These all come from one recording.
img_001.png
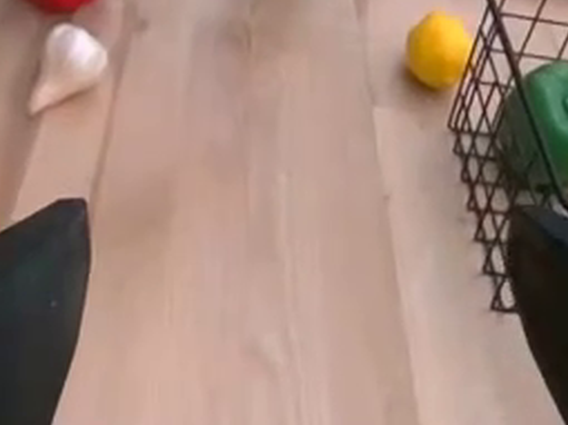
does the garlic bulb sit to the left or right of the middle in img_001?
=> Left.
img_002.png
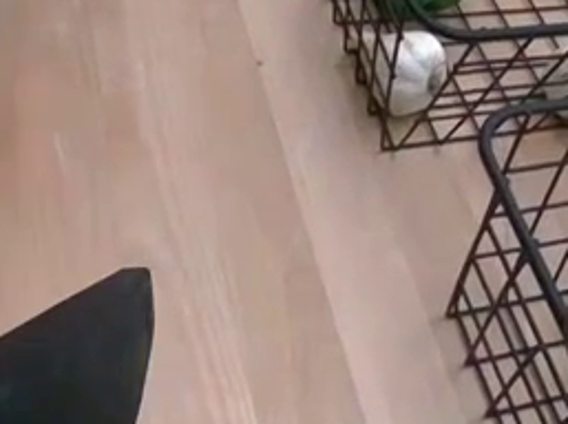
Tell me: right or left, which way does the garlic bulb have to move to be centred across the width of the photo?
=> Left.
